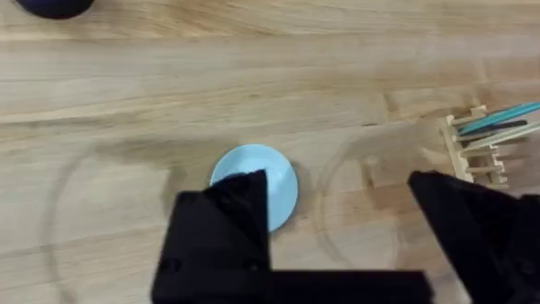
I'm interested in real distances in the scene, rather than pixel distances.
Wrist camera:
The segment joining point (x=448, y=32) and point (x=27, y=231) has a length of 0.649 m.
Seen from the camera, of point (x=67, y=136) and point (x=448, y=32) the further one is point (x=448, y=32).
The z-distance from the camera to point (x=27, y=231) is 0.355 m.
